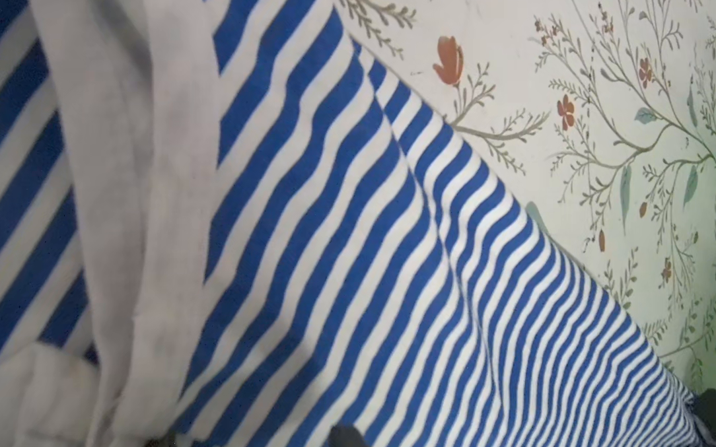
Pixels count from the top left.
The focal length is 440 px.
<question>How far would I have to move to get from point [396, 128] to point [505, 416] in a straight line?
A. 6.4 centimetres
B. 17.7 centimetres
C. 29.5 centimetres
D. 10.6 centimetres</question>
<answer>D</answer>
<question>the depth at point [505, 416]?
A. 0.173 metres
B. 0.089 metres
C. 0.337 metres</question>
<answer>A</answer>
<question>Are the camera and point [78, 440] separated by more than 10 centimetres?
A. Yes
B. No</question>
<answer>B</answer>
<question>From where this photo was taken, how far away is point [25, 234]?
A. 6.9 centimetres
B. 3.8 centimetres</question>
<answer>A</answer>
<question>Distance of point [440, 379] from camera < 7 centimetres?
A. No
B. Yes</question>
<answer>A</answer>
